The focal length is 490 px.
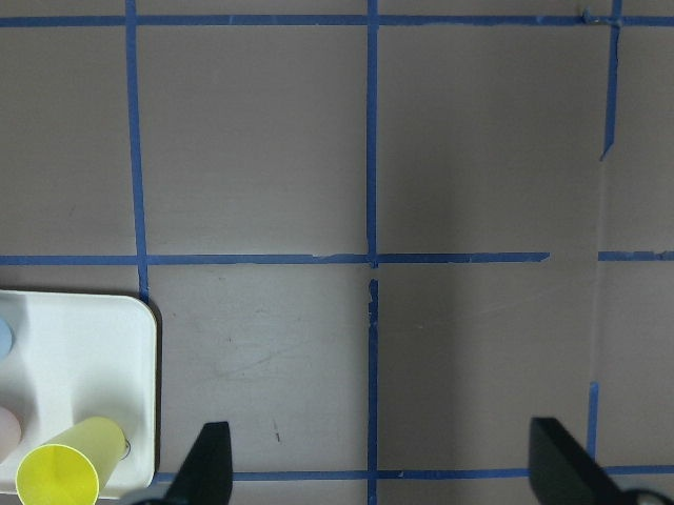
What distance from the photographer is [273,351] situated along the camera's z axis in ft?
1.720

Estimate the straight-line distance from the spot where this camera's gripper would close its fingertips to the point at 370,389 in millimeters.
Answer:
381

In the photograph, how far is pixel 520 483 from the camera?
544 millimetres

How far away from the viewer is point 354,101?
0.497 metres

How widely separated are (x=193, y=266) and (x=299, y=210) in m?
0.126

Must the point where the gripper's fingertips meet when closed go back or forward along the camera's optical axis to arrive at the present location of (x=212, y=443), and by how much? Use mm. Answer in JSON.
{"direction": "back", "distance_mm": 29}

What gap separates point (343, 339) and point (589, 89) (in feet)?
1.188

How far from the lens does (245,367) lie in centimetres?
52.6

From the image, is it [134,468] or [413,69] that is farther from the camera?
[134,468]

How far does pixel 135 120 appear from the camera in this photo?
49.7 cm

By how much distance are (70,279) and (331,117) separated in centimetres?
32.2

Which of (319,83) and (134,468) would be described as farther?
(134,468)

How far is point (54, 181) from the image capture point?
19.77 inches

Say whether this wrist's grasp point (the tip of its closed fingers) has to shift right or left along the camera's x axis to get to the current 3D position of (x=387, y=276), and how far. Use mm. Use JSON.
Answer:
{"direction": "right", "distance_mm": 37}

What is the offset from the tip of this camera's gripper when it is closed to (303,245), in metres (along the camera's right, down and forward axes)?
(-0.051, -0.067, 0.352)

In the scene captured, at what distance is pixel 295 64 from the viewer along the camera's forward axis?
19.40 inches

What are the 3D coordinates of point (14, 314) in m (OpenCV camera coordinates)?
(-0.344, 0.063, 0.514)

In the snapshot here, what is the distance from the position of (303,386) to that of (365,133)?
277mm

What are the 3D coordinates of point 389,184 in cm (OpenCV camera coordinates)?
(5.1, -7.3, 50.7)

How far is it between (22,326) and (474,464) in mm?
510

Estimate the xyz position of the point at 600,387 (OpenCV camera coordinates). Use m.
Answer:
(0.285, 0.146, 0.533)

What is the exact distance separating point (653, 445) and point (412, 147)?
426 millimetres

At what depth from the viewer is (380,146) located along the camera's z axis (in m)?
0.503

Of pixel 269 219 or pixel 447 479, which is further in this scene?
pixel 447 479

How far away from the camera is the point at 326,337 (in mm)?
523
